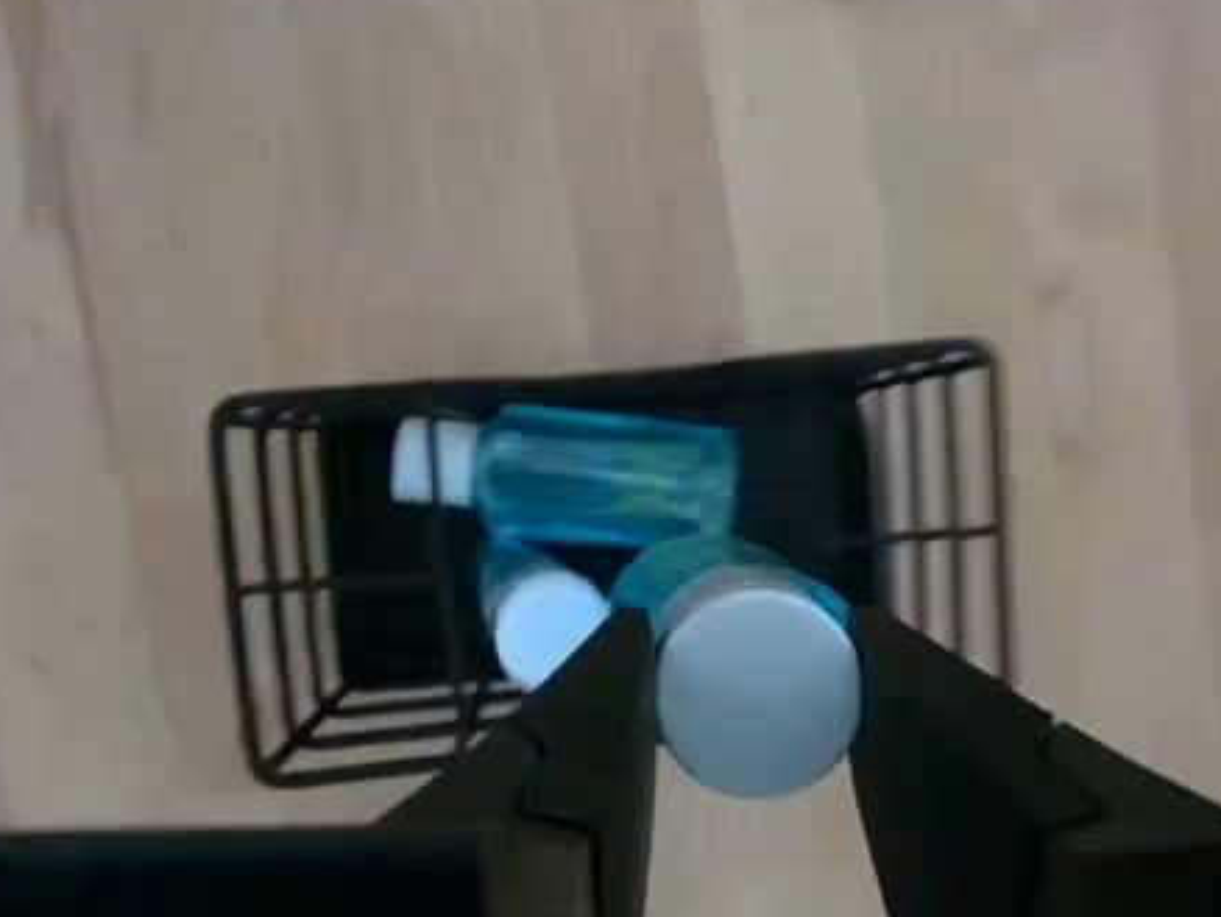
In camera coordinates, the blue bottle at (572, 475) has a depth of 23.8 cm.
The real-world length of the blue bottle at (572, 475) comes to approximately 9.0 cm.
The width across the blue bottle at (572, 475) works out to 3.5 cm.
